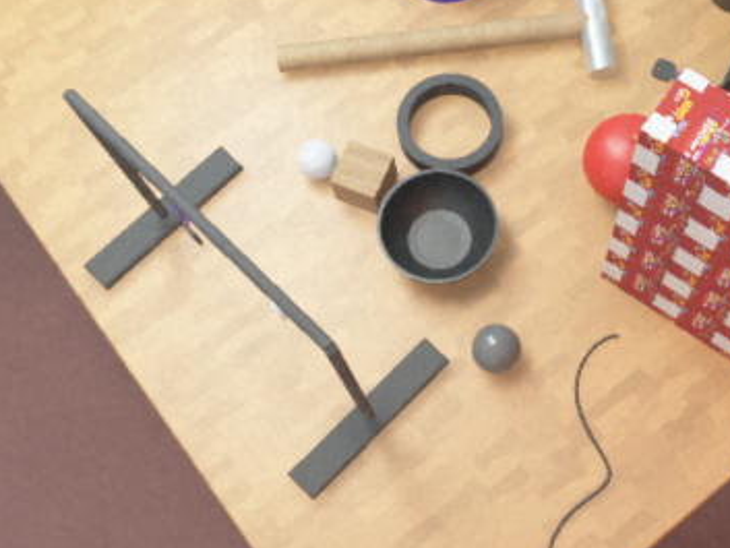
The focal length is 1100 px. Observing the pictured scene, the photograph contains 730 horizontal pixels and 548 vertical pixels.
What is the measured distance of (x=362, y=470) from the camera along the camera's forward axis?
93.0cm

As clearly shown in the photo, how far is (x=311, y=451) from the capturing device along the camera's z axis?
928 mm

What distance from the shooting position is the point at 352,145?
977 mm

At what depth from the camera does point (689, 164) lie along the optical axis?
67.2 cm

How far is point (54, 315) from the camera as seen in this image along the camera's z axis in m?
2.028

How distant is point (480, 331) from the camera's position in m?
0.920

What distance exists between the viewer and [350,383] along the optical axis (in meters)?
0.798
